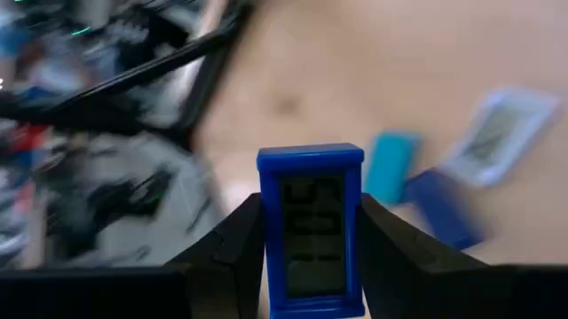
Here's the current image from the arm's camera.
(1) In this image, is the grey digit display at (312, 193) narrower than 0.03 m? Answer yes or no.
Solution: yes
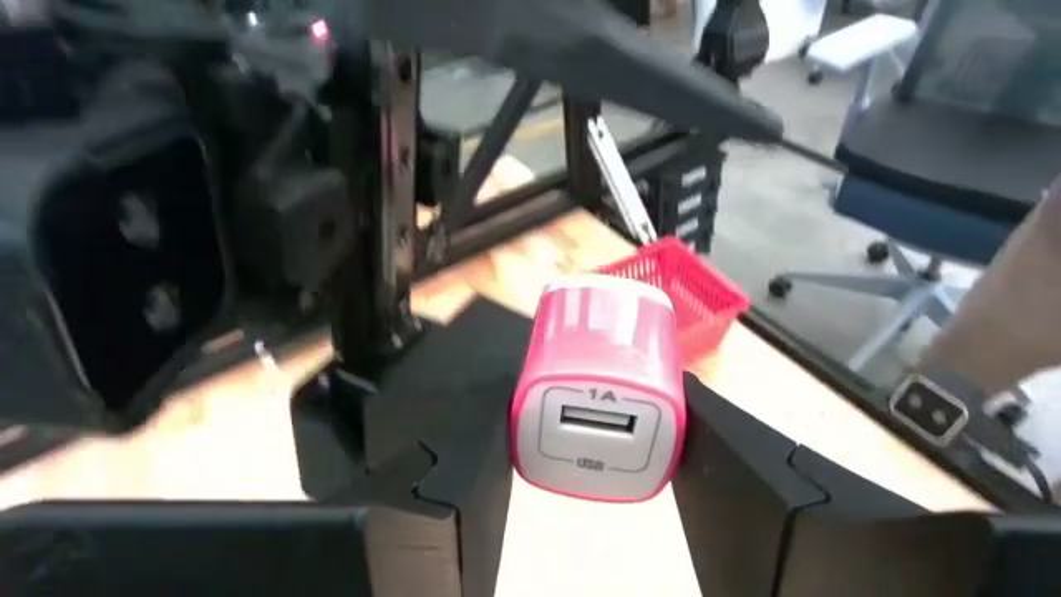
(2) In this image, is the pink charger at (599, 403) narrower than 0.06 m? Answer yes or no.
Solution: yes
